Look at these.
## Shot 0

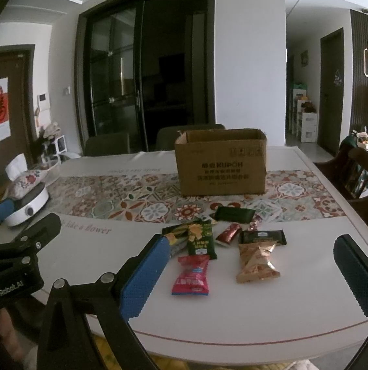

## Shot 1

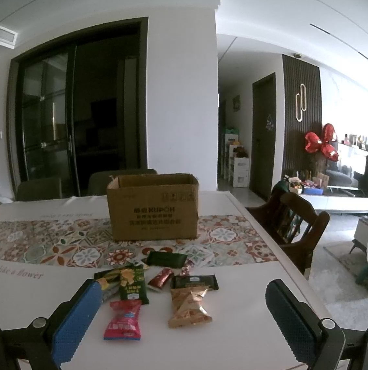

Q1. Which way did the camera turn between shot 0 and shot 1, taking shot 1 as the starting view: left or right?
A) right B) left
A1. B) left

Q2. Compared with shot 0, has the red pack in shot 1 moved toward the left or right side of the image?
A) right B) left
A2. B) left

